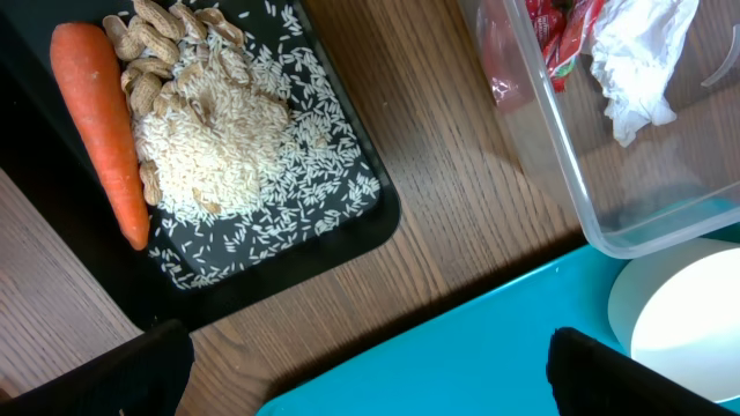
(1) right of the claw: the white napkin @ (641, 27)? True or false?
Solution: true
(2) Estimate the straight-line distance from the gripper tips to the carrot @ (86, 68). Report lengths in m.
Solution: 0.213 m
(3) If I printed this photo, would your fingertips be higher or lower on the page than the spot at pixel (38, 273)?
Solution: lower
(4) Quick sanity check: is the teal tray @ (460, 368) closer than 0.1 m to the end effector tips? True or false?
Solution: false
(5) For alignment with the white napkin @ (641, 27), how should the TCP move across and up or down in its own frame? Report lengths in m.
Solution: right by 0.147 m, up by 0.072 m
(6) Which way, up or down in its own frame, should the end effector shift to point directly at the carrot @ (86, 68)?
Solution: up
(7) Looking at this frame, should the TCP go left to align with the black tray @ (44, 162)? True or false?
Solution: true
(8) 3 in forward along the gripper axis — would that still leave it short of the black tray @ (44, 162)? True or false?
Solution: true
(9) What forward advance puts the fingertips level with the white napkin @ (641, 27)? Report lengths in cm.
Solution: 15.5 cm
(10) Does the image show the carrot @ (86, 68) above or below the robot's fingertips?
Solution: above
